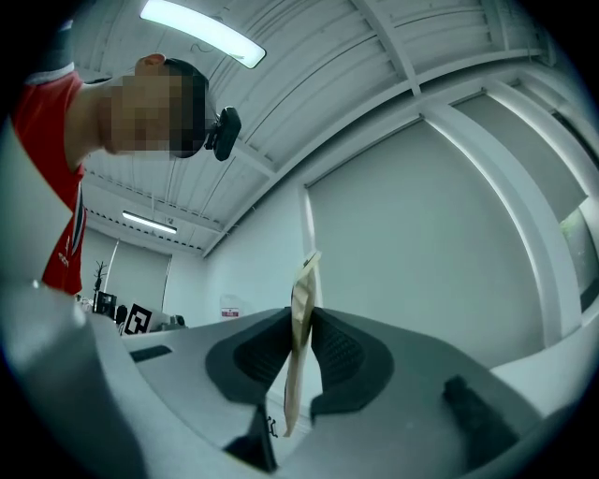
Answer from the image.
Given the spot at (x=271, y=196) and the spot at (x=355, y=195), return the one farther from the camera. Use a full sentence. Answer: Given the spot at (x=271, y=196) and the spot at (x=355, y=195), the farther one from the lens is the spot at (x=271, y=196).
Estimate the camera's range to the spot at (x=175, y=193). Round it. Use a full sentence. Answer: The scene depth at the spot at (x=175, y=193) is 184 centimetres.
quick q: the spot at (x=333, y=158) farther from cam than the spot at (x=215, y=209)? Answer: No.
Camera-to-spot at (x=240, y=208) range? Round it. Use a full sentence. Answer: The spot at (x=240, y=208) sits 217 centimetres from the camera.
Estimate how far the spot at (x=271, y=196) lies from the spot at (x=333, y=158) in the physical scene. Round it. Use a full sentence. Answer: The direct distance between the spot at (x=333, y=158) and the spot at (x=271, y=196) works out to 96 centimetres.
